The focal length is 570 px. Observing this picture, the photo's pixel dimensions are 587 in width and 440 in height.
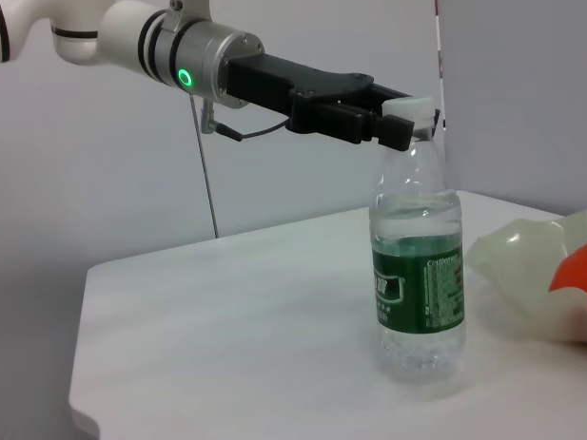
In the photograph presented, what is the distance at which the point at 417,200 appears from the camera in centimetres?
36.1

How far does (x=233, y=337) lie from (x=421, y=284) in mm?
218

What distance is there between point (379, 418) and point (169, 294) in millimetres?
349

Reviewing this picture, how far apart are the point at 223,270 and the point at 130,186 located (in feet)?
0.69

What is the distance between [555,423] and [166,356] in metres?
0.31

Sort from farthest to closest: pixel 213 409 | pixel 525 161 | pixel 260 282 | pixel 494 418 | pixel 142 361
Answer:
pixel 525 161, pixel 260 282, pixel 142 361, pixel 213 409, pixel 494 418

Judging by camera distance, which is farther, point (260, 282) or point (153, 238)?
point (153, 238)

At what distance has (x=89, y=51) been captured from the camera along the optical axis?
0.47 metres

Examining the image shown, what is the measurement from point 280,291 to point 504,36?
0.48m

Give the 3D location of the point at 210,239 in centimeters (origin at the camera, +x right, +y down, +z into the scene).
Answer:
(-12.6, 2.9, 87.6)

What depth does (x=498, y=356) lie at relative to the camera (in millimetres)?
428

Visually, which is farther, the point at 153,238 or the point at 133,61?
the point at 153,238

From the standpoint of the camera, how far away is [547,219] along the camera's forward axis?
29.35 inches

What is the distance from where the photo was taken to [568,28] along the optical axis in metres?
0.69

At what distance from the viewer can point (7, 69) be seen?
0.74 m

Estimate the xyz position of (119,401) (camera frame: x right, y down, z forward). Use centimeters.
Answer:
(-13.2, 13.8, 44.1)

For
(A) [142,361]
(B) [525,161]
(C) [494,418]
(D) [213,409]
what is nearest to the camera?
(C) [494,418]

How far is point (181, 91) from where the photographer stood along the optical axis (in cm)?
81.3

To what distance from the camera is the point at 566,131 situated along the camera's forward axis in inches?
28.61

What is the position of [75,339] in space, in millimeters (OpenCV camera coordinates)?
(-312, 172, 836)

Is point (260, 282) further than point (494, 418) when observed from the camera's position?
Yes

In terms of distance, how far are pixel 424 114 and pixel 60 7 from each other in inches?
11.54

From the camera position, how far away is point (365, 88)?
0.38 metres
